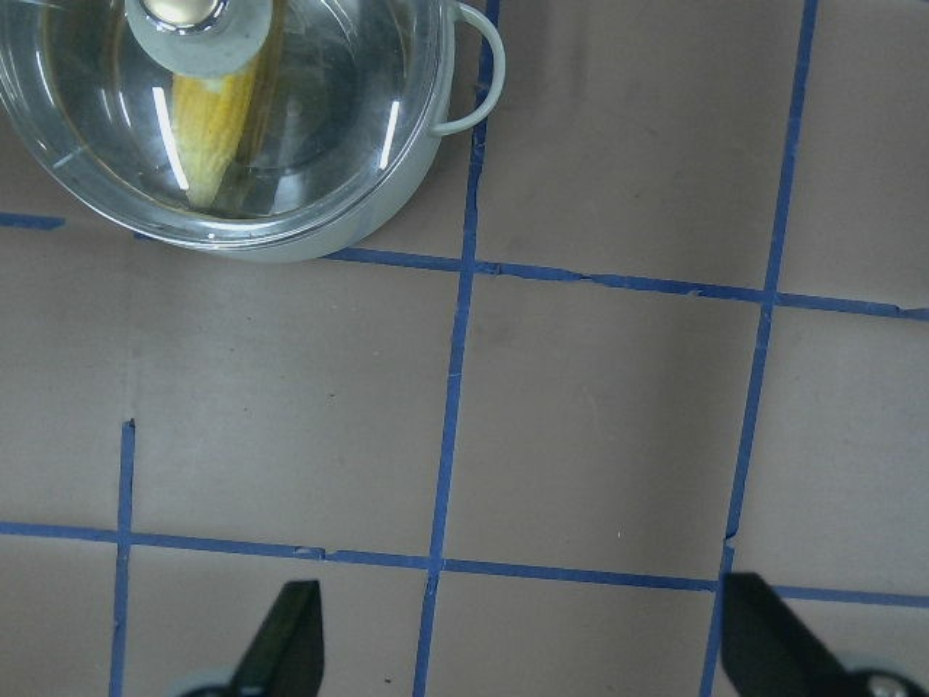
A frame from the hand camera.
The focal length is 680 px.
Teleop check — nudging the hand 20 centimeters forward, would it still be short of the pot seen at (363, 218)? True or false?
true

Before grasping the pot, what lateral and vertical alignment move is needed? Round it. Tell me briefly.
Move 8 centimeters left and 11 centimeters up.

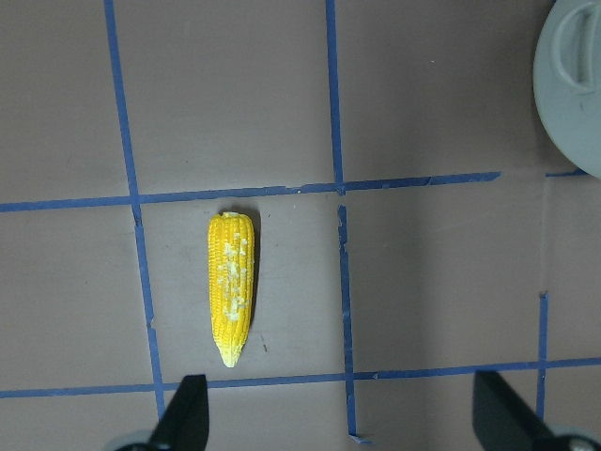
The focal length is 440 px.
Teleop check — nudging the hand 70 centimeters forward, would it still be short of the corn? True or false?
false

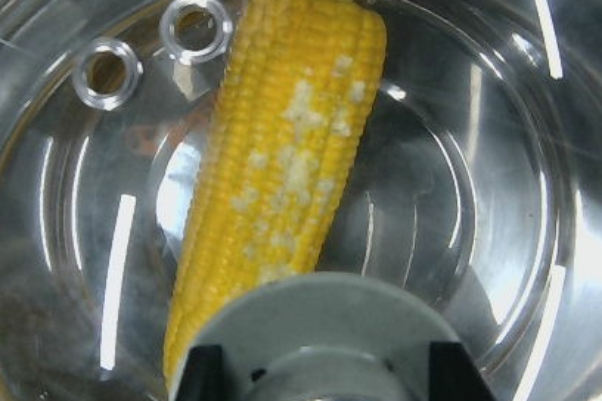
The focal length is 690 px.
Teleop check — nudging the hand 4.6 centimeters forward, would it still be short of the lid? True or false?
true

